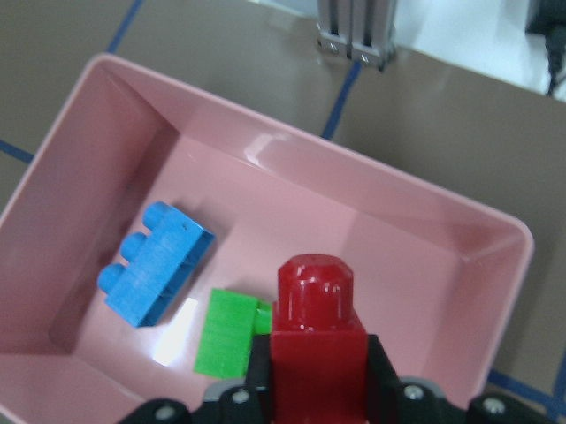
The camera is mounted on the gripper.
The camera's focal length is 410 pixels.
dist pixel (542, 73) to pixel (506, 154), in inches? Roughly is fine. 6 in
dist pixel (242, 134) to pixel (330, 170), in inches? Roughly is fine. 3 in
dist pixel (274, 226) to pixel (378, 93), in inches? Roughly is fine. 6 in
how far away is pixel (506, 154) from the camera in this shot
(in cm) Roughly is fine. 35 cm
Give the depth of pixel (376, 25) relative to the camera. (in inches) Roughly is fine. 13 in
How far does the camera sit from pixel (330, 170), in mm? 294 mm
